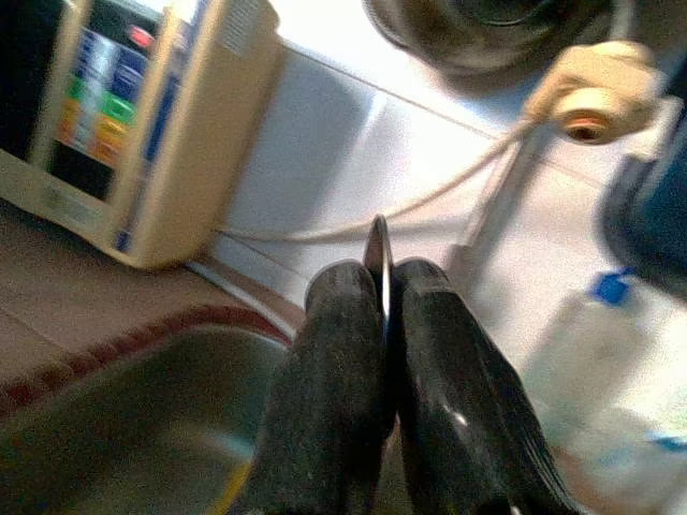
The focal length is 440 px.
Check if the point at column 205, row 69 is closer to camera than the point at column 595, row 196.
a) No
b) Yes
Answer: b
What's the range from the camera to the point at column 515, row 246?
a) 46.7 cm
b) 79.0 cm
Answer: a
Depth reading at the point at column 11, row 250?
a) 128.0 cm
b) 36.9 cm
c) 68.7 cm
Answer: b
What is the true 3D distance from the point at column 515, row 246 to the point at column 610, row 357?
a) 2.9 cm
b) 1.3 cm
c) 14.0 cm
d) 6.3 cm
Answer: c
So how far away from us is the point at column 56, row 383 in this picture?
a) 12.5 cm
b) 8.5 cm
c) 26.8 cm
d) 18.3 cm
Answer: c
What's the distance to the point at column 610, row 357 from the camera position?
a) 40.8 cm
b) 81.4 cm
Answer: a
